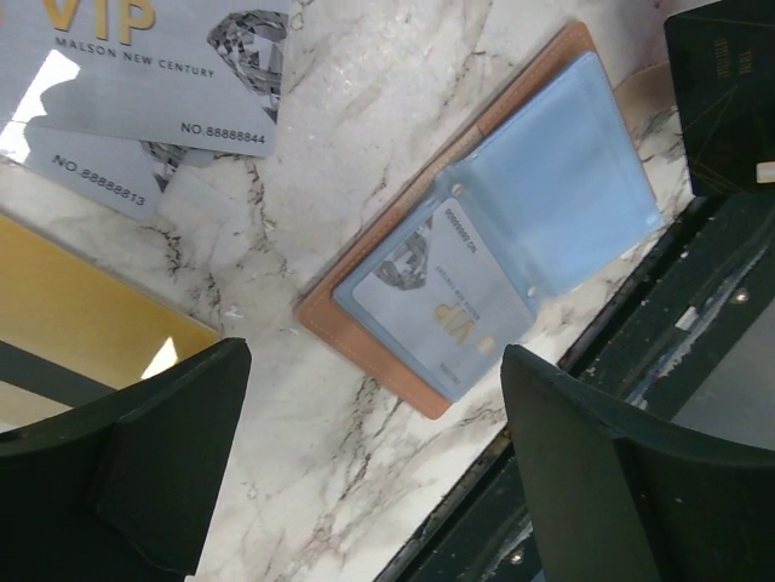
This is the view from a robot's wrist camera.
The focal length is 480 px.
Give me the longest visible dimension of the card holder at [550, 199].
0.132 m
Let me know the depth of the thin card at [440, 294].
0.198 m
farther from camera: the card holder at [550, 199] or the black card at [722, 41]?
the card holder
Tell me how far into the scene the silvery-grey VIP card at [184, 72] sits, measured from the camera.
0.135 m
